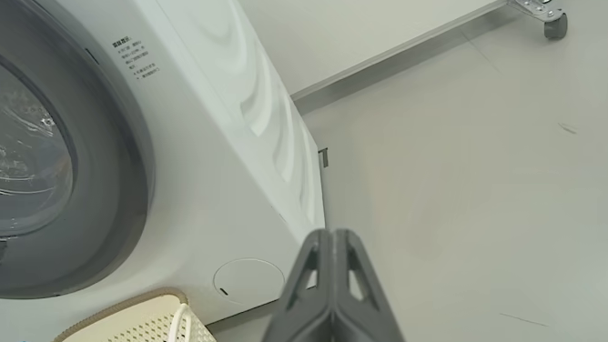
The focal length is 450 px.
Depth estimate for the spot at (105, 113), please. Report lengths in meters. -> 0.456 m, roughly.
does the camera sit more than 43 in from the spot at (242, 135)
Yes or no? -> no
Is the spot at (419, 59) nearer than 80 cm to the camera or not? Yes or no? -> no
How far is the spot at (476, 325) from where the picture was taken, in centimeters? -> It's about 54.3 cm away.
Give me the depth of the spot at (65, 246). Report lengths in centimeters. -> Roughly 58.3 cm.
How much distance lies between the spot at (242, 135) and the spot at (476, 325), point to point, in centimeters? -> approx 37.6 cm
